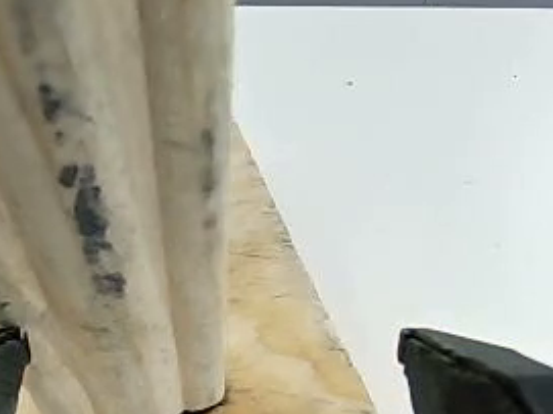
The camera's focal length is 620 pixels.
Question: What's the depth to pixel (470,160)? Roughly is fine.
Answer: About 24 centimeters.

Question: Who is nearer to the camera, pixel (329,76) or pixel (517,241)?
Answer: Pixel (517,241).

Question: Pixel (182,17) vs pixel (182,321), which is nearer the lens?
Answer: Pixel (182,17).

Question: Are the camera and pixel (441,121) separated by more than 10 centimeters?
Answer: Yes.

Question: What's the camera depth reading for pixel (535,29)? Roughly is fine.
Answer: About 30 centimeters.

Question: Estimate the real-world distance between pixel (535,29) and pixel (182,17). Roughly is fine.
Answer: About 26 centimeters.

